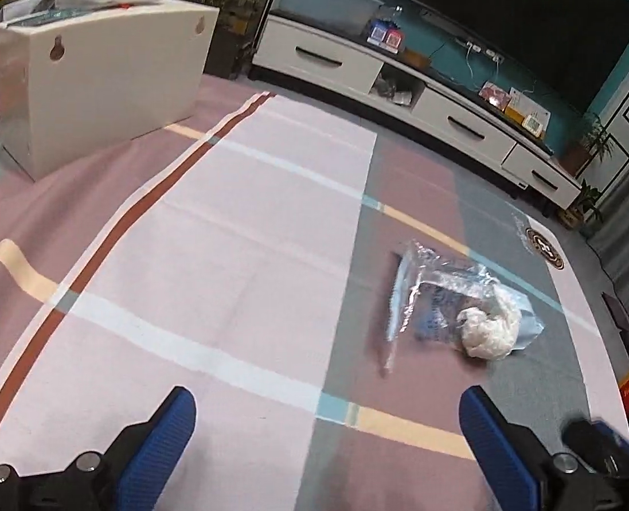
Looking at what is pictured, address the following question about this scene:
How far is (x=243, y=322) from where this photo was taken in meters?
0.191

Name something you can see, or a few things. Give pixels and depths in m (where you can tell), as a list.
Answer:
- striped cloth (236, 270): 0.215 m
- crumpled white wad (488, 327): 0.211 m
- clear plastic bag (445, 293)

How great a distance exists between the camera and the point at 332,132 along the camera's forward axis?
0.412 m

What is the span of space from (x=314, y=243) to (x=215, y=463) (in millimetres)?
166

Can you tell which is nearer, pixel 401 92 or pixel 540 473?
pixel 540 473

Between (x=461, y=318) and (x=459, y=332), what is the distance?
1.2cm

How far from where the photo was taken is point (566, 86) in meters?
1.539

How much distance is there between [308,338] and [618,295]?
2.585 m

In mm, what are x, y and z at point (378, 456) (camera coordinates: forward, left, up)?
(160, -33, -103)

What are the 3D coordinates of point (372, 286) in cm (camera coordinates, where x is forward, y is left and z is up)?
(24.9, -4.2, -2.2)

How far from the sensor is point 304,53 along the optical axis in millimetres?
1524

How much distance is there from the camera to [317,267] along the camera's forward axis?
9.51 inches

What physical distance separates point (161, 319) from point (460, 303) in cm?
18.8

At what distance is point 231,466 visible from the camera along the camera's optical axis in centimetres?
13.4

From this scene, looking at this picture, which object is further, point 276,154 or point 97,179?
point 276,154

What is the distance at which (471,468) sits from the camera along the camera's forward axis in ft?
0.556

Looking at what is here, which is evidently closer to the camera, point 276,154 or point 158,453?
point 158,453

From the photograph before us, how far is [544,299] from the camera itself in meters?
0.340
